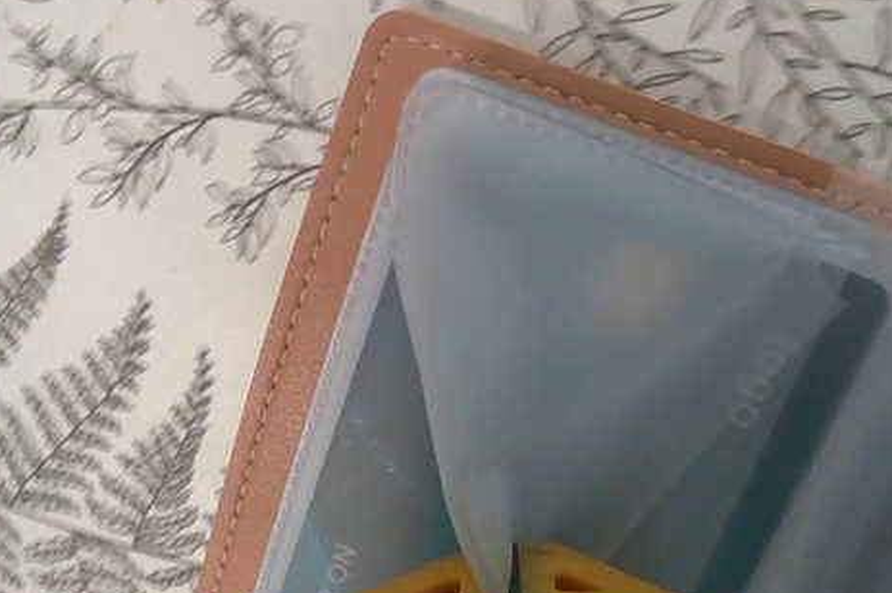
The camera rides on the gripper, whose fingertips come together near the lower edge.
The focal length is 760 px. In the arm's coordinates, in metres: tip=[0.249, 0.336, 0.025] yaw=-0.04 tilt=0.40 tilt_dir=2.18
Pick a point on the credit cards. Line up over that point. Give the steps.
Credit cards: at (804, 399)
Where the gripper would land: (522, 557)
Gap right in the image: about 0.034 m
Gap up in the image: about 0.023 m
Image right, in the arm's axes = (cos(yaw), sin(yaw)) = (cos(-0.04), sin(-0.04)) = (0.999, -0.040)
Image up, in the arm's axes = (-sin(yaw), cos(yaw)) = (0.040, 0.999)
Move = gap right * image right + gap up * image up = 0.034 * (0.999, -0.040) + 0.023 * (0.040, 0.999) = (0.035, 0.022) m
New position = tip + move = (0.249, 0.336) + (0.035, 0.022) = (0.284, 0.358) m
Length of the move = sqrt(0.035^2 + 0.022^2) = 0.041 m
Lined up already (within 0.02 m)? 0.041 >= 0.02, so no
